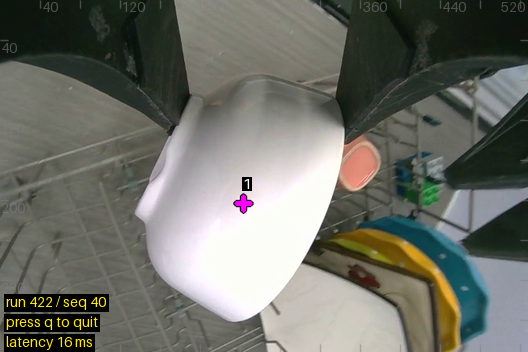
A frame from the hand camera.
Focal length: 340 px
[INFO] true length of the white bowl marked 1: 88 millimeters
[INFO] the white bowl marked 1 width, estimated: 60 millimeters
